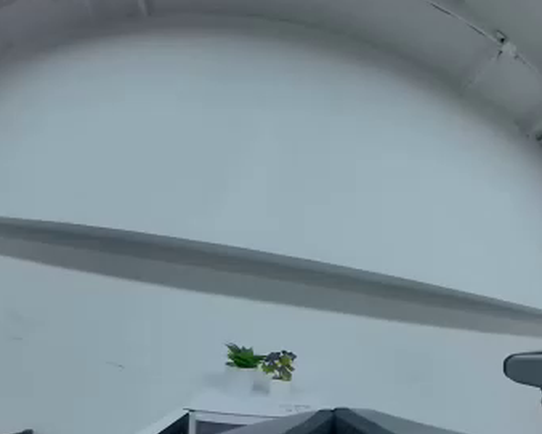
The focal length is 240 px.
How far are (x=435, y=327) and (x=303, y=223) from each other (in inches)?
32.11

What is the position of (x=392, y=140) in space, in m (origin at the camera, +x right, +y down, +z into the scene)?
(0.586, -0.422, 1.162)

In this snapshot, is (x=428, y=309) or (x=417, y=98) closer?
(x=428, y=309)

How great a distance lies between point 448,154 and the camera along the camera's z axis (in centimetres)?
117.7

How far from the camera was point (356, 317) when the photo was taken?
3.003 feet

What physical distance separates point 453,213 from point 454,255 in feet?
0.744

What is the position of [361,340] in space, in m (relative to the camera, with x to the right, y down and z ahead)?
(0.372, 0.511, 0.872)

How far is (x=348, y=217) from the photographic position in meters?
0.944

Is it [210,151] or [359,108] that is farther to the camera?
[359,108]

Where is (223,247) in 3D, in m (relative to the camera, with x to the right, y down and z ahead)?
(-0.175, 0.107, 0.911)

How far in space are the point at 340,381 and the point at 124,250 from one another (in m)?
1.087

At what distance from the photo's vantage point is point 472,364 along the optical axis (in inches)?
31.58

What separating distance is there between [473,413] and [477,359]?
0.314 m

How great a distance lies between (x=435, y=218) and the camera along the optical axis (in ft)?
3.198

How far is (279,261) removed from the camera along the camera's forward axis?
37.18 inches

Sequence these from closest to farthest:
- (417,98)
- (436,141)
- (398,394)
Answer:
(398,394) < (436,141) < (417,98)

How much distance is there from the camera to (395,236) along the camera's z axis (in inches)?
36.17

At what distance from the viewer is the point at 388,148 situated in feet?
3.724

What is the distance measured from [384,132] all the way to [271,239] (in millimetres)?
825

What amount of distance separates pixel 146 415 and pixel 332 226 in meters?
1.061

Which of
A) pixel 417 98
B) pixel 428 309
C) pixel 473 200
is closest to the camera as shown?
pixel 428 309

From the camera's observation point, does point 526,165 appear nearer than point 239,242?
No

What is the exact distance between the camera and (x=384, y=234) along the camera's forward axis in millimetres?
918
